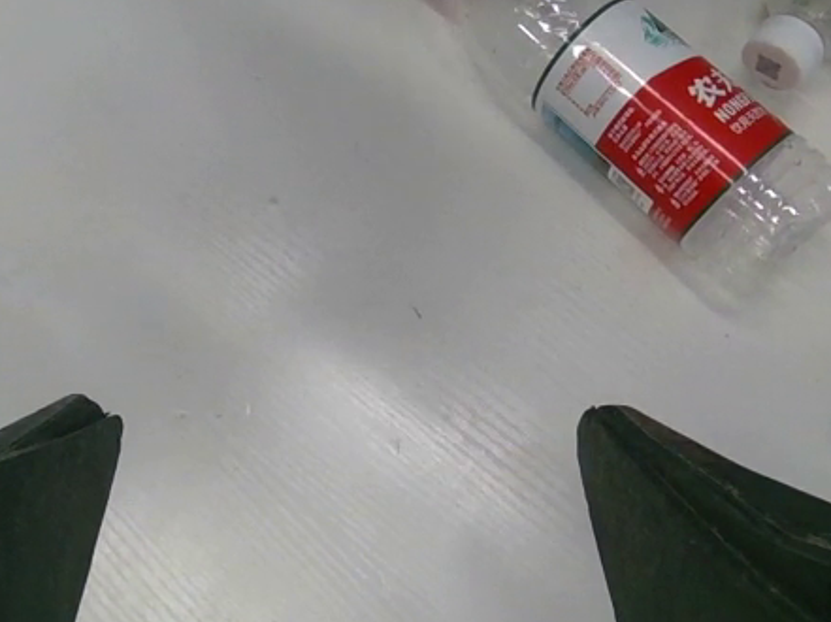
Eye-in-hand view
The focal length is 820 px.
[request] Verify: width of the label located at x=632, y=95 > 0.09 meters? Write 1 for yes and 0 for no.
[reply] 0
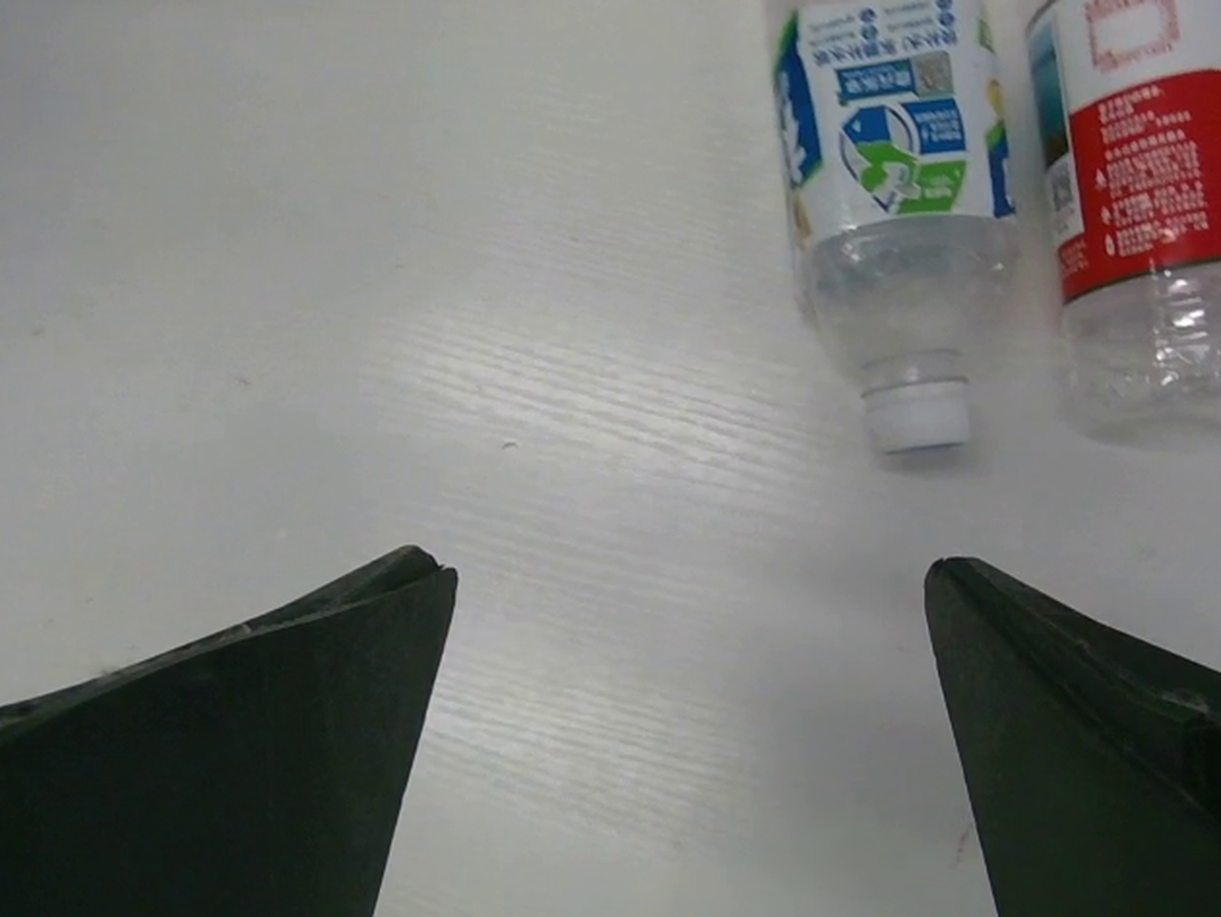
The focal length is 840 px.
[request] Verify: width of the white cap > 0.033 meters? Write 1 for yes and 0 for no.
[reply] 0
